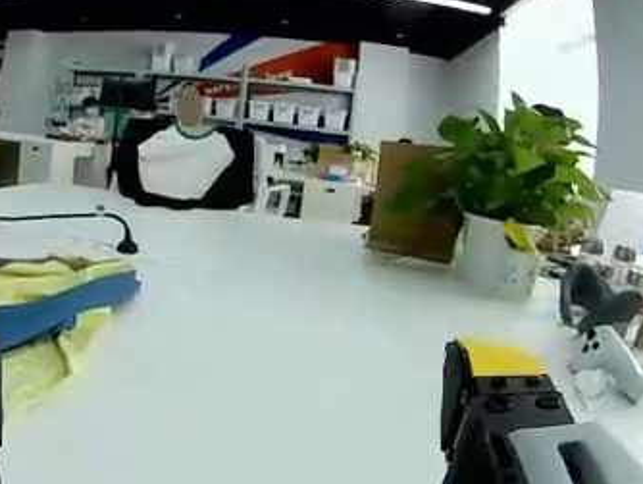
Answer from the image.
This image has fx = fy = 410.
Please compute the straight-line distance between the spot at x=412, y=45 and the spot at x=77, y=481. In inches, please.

About 232.0 in.

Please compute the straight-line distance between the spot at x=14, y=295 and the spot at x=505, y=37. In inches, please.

About 182.2 in.

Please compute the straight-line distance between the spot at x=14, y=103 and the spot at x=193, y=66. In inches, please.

About 121.9 in.

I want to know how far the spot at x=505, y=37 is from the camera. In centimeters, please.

About 367.7 cm.

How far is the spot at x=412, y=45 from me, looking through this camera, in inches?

About 202.3 in.

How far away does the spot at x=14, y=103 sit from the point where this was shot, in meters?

About 4.774 m.

